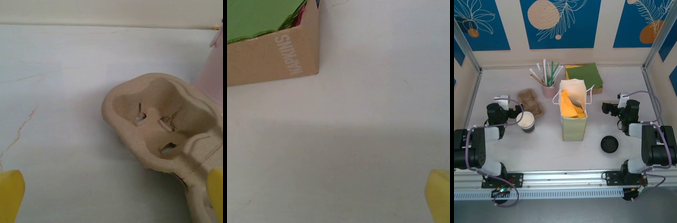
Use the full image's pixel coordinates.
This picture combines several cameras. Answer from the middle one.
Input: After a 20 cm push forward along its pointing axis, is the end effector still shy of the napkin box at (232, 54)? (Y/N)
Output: N
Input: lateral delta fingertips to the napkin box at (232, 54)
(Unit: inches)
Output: My estimate is 2.6 in to the left.
